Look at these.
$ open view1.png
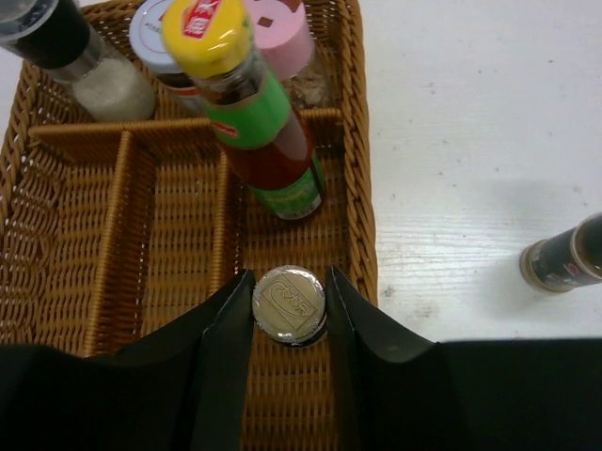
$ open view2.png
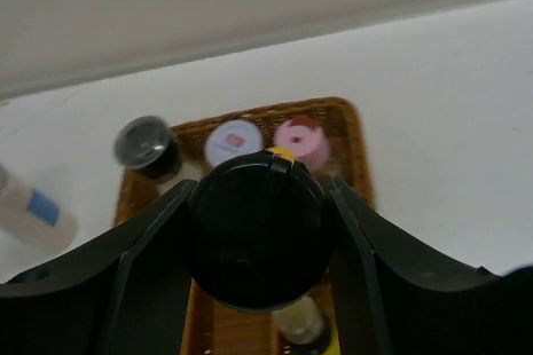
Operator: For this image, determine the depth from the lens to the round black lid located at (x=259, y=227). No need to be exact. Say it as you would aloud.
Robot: One hundred fifteen millimetres
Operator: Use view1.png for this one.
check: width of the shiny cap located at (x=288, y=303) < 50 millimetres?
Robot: Yep
